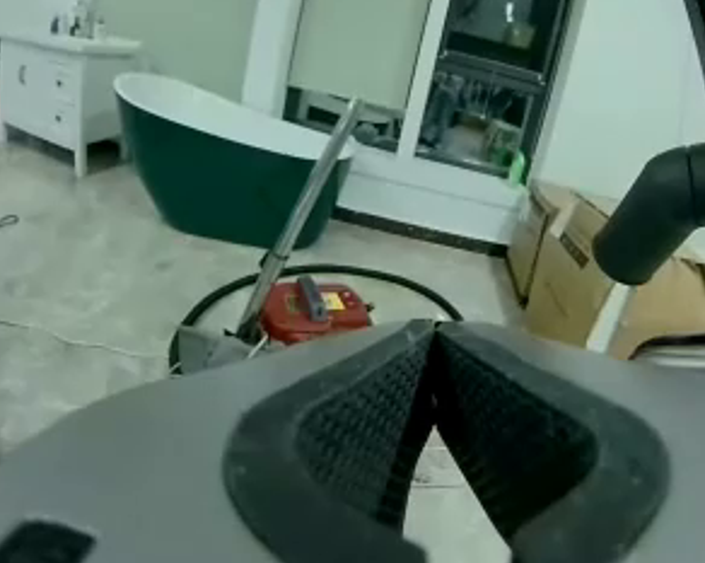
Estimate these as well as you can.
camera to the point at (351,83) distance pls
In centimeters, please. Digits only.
194
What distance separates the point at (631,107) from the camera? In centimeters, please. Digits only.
150
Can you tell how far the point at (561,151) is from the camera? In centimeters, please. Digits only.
173
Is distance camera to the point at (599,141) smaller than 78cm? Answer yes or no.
No.
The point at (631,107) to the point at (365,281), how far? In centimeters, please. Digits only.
176
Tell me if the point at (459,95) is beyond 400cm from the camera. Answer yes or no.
No.
